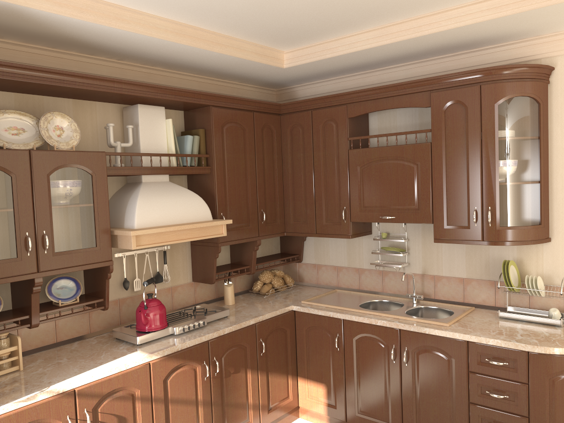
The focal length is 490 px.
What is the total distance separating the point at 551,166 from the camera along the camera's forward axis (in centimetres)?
289

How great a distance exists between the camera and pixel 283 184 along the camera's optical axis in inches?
151

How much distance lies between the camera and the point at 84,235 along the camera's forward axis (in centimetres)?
259

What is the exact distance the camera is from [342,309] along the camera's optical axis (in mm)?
3297

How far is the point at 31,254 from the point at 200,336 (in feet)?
3.34

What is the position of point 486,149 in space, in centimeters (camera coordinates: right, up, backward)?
(118, 36, -283)

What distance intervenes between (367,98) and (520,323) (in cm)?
169

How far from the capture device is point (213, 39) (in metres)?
2.87

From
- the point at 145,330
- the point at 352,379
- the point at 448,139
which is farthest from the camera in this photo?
the point at 352,379

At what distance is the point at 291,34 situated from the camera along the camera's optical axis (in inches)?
117

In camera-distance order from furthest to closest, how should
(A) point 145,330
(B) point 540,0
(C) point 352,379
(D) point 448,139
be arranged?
(C) point 352,379
(D) point 448,139
(A) point 145,330
(B) point 540,0

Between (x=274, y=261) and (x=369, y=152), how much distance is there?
118cm

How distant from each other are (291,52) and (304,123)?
55 cm

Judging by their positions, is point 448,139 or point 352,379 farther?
point 352,379

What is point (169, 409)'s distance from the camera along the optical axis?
2.65 metres

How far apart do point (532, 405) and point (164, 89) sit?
2.66 meters

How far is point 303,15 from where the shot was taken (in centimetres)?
263

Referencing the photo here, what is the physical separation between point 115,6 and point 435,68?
2.05 metres

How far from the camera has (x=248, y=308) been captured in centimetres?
344

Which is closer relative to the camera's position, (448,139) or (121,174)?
(121,174)

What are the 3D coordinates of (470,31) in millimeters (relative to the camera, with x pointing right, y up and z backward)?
(1039, 996, -2697)

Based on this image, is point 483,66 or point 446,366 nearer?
point 446,366

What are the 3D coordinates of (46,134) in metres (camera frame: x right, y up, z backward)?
(-1.21, 0.40, -2.52)
